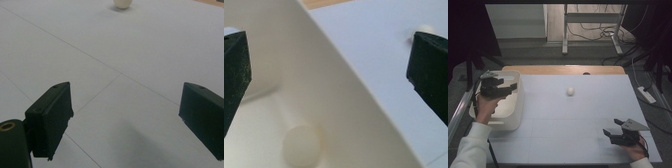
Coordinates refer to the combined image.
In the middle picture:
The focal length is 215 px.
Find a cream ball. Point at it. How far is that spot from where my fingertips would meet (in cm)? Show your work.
Where the fingertips would meet: at (325, 54), depth ≈ 10.8 cm
Cream ball: at (302, 146), depth ≈ 24.6 cm
Forward = object depth - fingertip depth = 24.6 - 10.8 = 13.8 cm
Right of the fingertips ≈ -2.0 cm
Down from the fingertips ≈ 10.1 cm
Distance = √(forward² + right² + down²) = √(13.8² + (-2.0)² + 10.1²) = 17.2 cm
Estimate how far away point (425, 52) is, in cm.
9.4
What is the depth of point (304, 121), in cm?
25.5
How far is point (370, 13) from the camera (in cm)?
41.9
